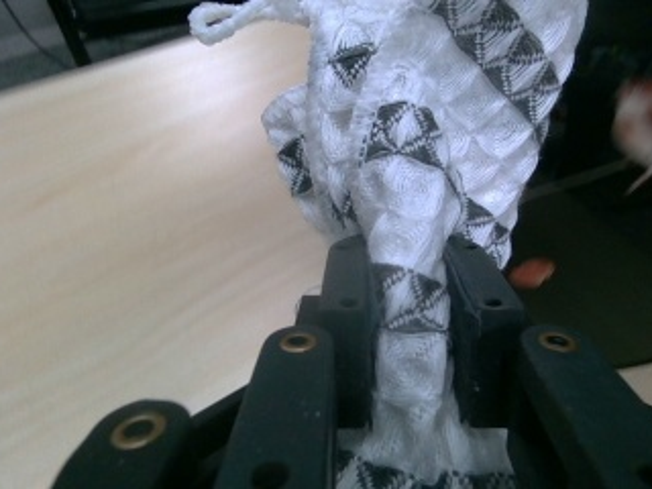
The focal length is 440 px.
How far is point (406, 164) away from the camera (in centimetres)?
8.3

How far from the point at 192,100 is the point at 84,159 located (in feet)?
0.298

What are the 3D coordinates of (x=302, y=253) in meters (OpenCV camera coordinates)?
(-0.015, 0.006, 0.293)

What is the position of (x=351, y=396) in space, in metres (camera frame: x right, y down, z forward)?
(0.005, 0.026, 0.076)

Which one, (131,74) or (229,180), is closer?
(229,180)

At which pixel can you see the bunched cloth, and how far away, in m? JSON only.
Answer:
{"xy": [428, 131], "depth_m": 0.087}

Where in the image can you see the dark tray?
[620,296]

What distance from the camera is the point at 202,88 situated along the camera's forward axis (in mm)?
364

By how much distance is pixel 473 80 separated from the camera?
0.092 meters

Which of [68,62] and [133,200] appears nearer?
[133,200]

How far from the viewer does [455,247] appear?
0.093 meters

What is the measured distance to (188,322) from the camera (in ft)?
0.866

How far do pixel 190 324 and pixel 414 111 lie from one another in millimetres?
215

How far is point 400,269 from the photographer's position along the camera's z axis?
0.083 meters

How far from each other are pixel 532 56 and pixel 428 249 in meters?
0.047

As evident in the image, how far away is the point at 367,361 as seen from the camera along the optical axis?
0.075m

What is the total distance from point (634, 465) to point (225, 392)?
8.90 inches

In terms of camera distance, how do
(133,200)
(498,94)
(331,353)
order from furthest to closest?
(133,200) → (498,94) → (331,353)

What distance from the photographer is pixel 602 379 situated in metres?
0.059
